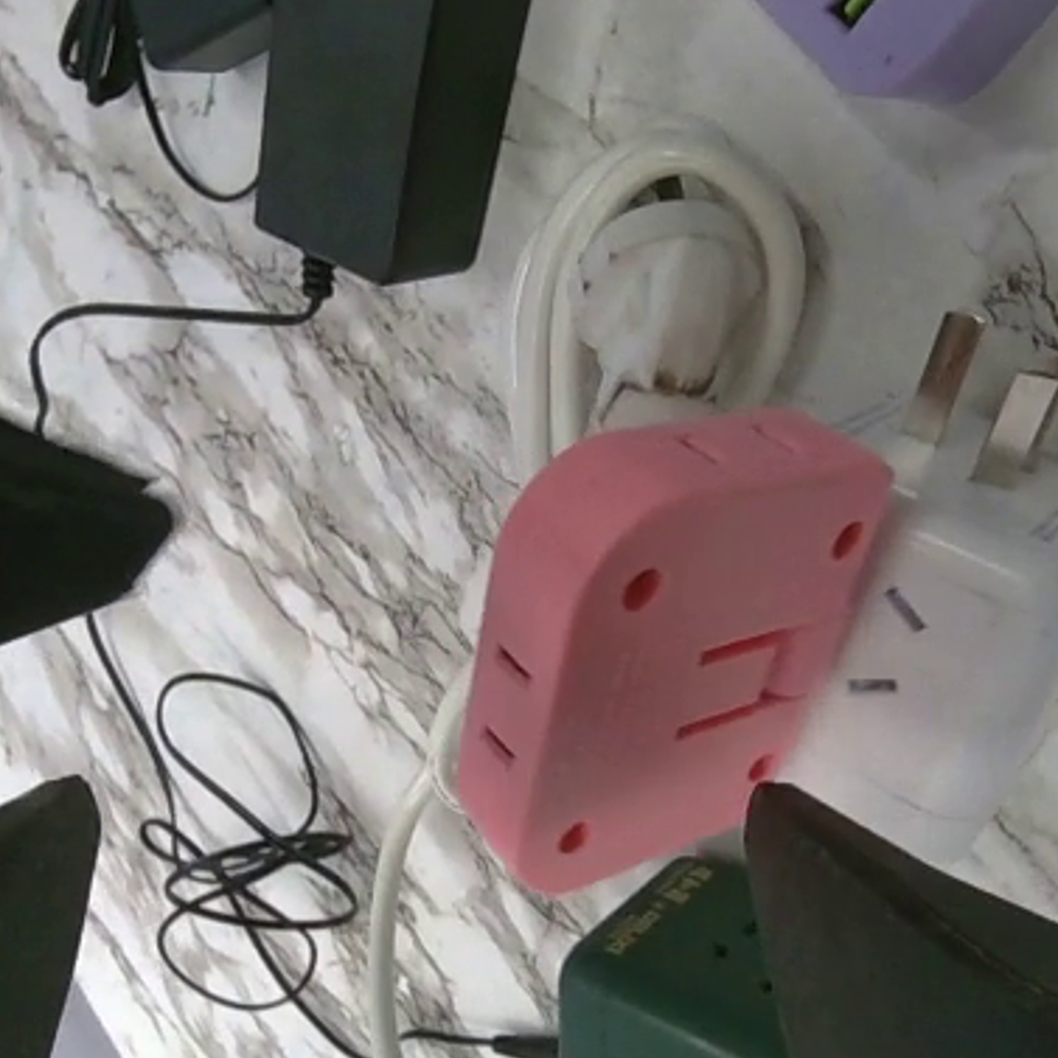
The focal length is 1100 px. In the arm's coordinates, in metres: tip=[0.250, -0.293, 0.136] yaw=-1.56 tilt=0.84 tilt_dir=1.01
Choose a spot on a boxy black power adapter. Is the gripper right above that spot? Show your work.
Boxy black power adapter: pixel (394, 74)
Spot straight below the gripper: (449, 792)
Gap right in the image ≈ -0.090 m
Gap up in the image ≈ 0.094 m
Image right, in the arm's axes = (cos(yaw), sin(yaw)) = (cos(-1.56), sin(-1.56)) = (0.011, -1.000)
Image up, in the arm's axes = (-sin(yaw), cos(yaw)) = (1.000, 0.011)
Move = gap right * image right + gap up * image up = -0.090 * (0.011, -1.000) + 0.094 * (1.000, 0.011) = (0.093, 0.091) m
Goal = tip + move = (0.250, -0.293) + (0.093, 0.091) = (0.343, -0.202) m
Distance to move = sqrt(0.093^2 + 0.091^2) = 0.130 m
Lined up (within 0.02 m)? 0.130 >= 0.02, so no
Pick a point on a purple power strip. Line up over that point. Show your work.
Purple power strip: pixel (930, 40)
Spot straight below the gripper: (449, 792)
Gap right in the image ≈ 0.017 m
Gap up in the image ≈ 0.095 m
Image right, in the arm's axes = (cos(yaw), sin(yaw)) = (cos(-1.56), sin(-1.56)) = (0.011, -1.000)
Image up, in the arm's axes = (-sin(yaw), cos(yaw)) = (1.000, 0.011)
Move = gap right * image right + gap up * image up = 0.017 * (0.011, -1.000) + 0.095 * (1.000, 0.011) = (0.095, -0.016) m
Goal = tip + move = (0.250, -0.293) + (0.095, -0.016) = (0.345, -0.309) m
Distance to move = sqrt(0.095^2 + (-0.016)^2) = 0.096 m
Lined up before moving (within 0.02 m)? 0.096 >= 0.02, so no
